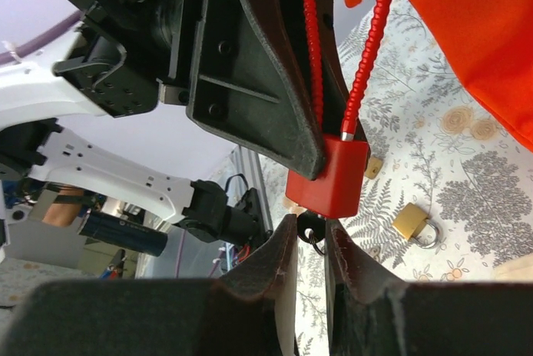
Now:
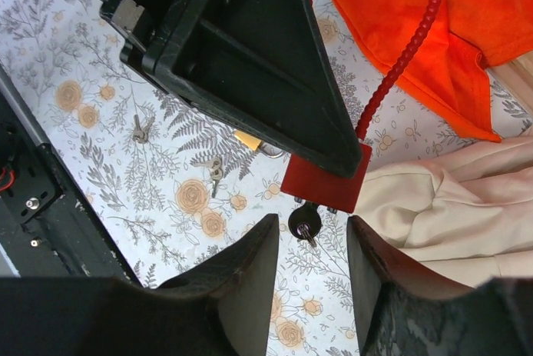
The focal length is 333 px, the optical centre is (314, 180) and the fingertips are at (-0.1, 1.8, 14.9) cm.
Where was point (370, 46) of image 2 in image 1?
[526, 134]
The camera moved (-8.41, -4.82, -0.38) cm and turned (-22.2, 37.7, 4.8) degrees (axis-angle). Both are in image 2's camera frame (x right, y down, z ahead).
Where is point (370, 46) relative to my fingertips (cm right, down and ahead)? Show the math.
Match in image 1: (526, 134)
Lens distortion: small
Corrected for the turn = (526, 134) rotated by (22.2, -37.7, -4.8) degrees = (282, -5)
Parallax in x = 282 - 370 = -88 px
Pixels from centre = 282 - 314 = -32 px
Depth = (focal length * move right - pixels from centre * move ahead) / parallax = (333 * (-8.41) - (-32) * (-0.38)) / (-88) = (-2800.53 - 12.16) / (-88) = -2812.69 / (-88) = 32.0 cm
Right of the camera = (x - centre x) * depth / focal length = (370 - 314) * 32.0 / 333 = 5.4 cm
Down from the camera = (y - centre y) * depth / focal length = (46 - 180) * 32.0 / 333 = -12.9 cm
Offset = (right, down, depth) - fingertips = (5.4, -12.9, 32.0) - (-0.1, 1.8, 14.9) = (5.5, -14.7, 17.1) cm
Is that point where the fingertips would close? no
